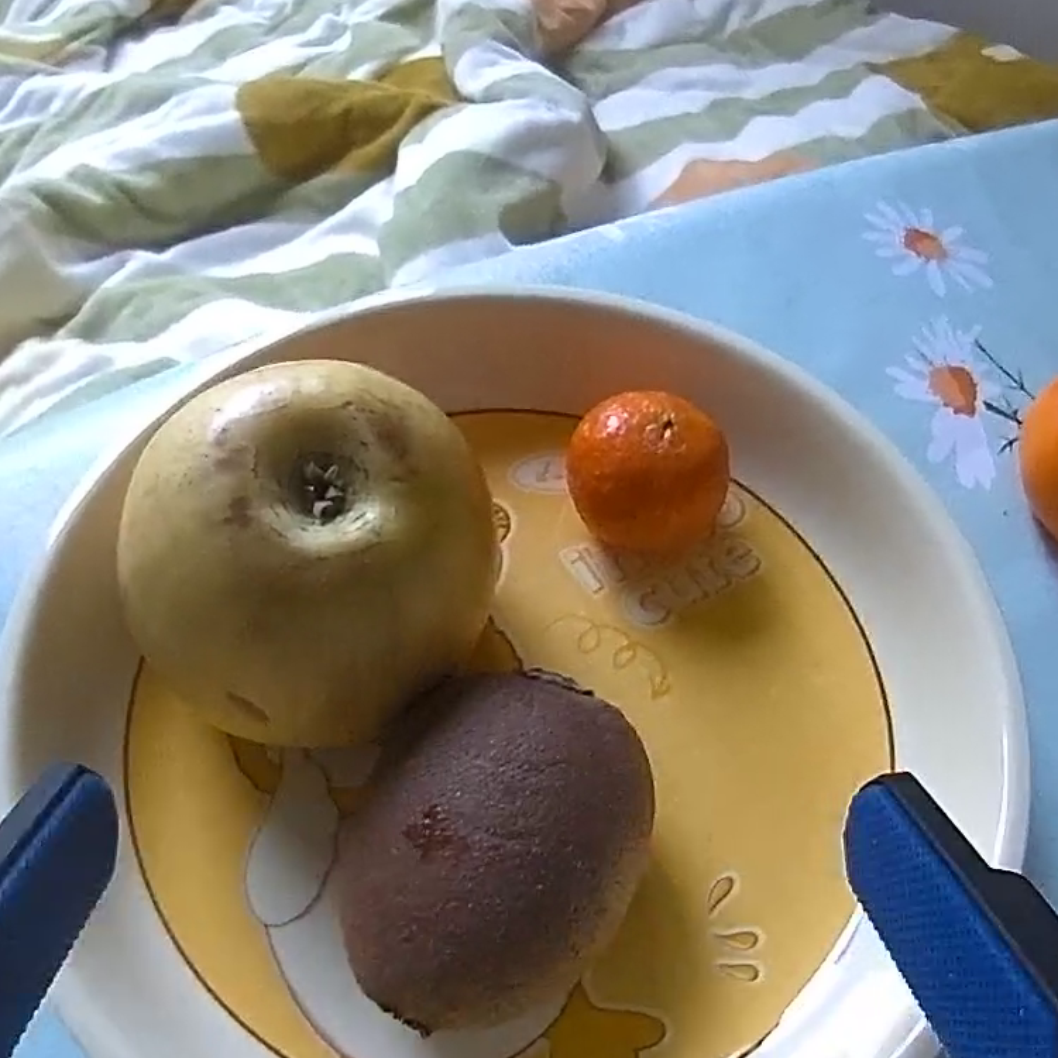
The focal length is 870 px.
### Point to a brown kiwi. If it isn't there, say "NOT_FOUND".
column 491, row 851

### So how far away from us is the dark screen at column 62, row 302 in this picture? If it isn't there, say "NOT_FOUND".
NOT_FOUND

### Where in the image can you see the yellow apple? If it isn't there, say "NOT_FOUND".
column 303, row 549

### Give the pixel coordinates of a small mandarin. If it isn't there, say "NOT_FOUND".
column 646, row 469

